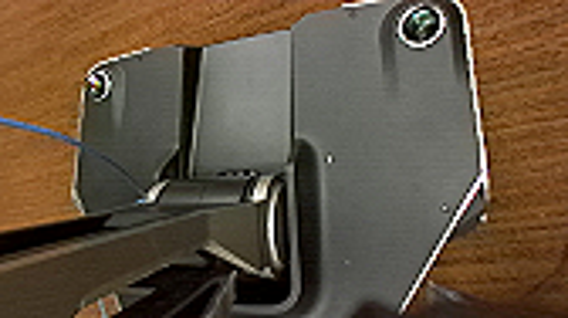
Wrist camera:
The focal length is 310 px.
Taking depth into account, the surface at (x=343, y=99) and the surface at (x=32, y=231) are 35.9 cm apart.
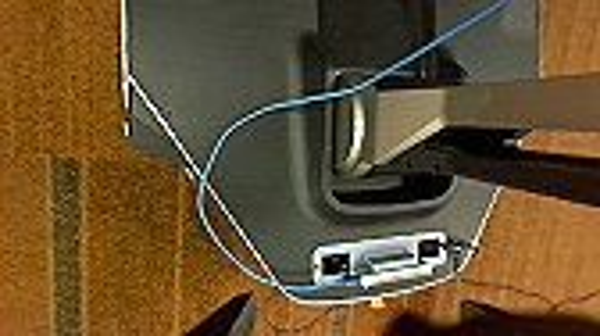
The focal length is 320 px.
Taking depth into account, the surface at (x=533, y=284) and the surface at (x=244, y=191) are 114.7 cm apart.
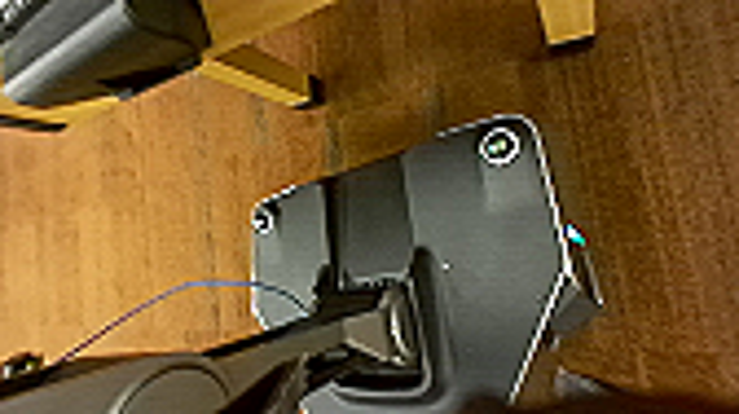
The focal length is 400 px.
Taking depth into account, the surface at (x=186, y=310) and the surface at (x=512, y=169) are 137.0 cm apart.
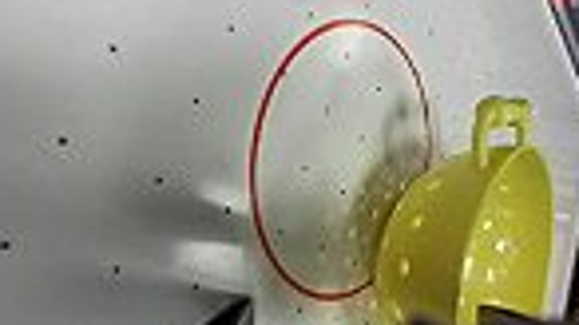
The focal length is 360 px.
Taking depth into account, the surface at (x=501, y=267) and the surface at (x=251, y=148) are 16.4 cm apart.
